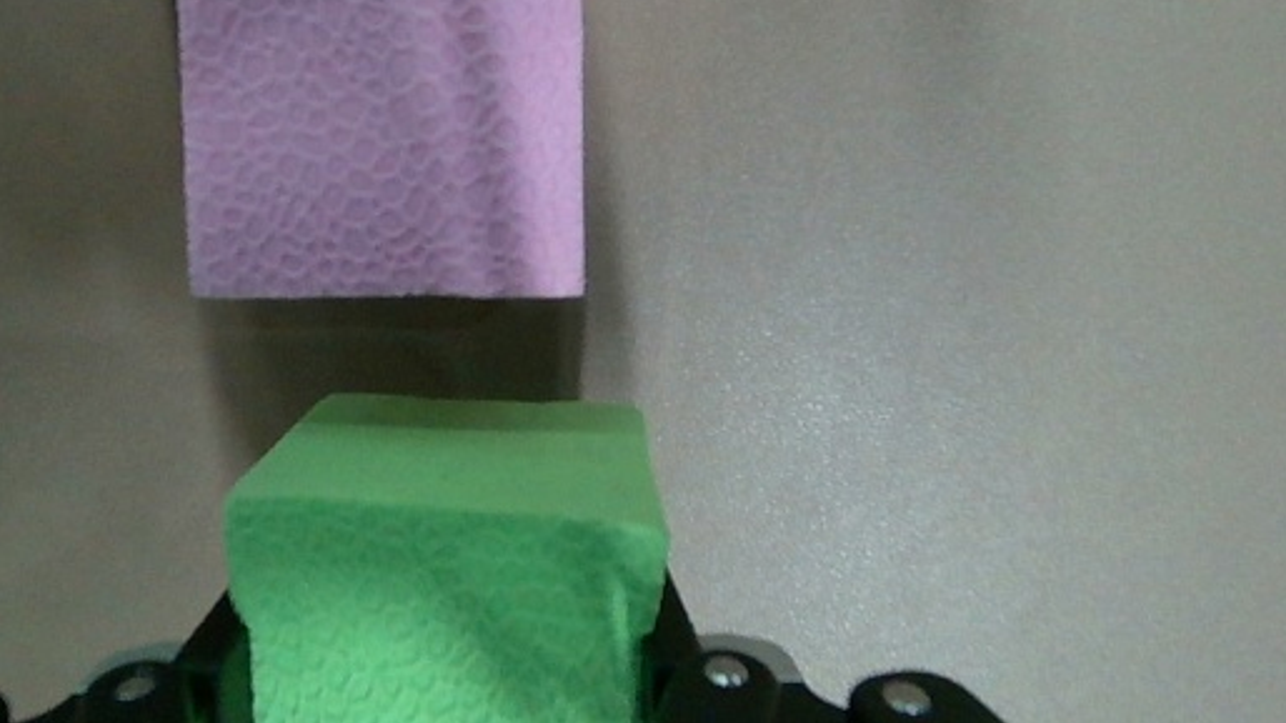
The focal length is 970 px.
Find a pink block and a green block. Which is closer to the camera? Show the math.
Pink block: at (384, 46), depth: about 15.0 cm
Green block: at (446, 566), depth: about 12.1 cm
Depths: 12.1 < 15.0
Closer to the camera: green block
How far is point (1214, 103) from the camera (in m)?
0.195
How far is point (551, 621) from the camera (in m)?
0.121
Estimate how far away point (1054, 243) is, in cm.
19.9
